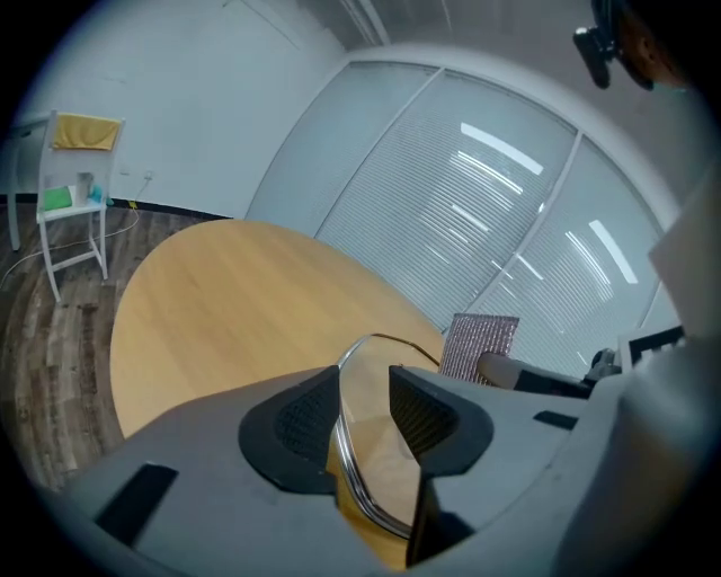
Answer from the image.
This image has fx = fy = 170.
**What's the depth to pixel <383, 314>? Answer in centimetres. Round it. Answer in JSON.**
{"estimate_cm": 54}

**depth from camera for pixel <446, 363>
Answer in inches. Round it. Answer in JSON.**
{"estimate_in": 7}

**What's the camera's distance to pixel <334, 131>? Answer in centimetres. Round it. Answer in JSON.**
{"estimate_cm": 108}

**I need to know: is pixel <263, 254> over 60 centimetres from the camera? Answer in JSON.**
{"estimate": false}

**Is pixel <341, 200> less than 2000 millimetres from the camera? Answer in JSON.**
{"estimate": true}

